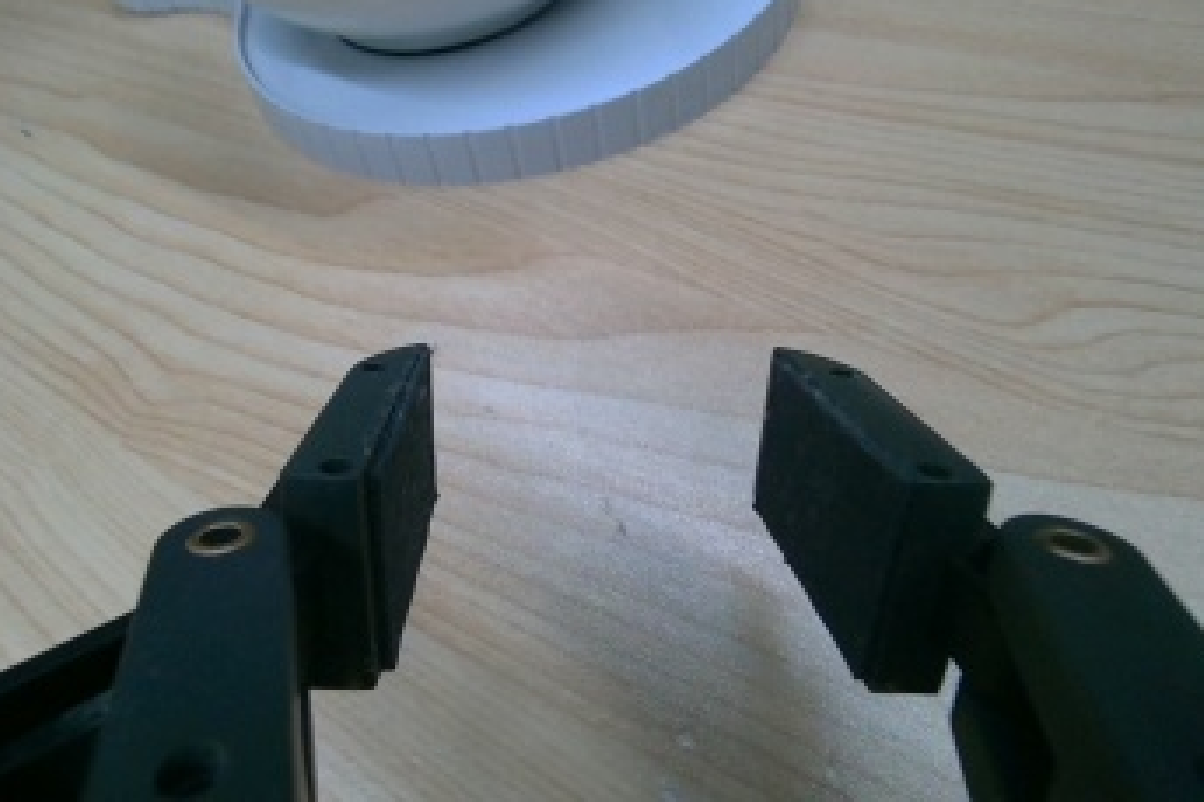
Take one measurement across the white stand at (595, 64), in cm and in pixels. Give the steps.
Real span ≈ 13.6 cm
Edges: (263, 105), (777, 43)
Apparent span = √((777 − 263)² + (105 − 43)²) = 518 px
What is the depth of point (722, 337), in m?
0.149
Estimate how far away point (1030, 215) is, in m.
0.154
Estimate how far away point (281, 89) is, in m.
0.204
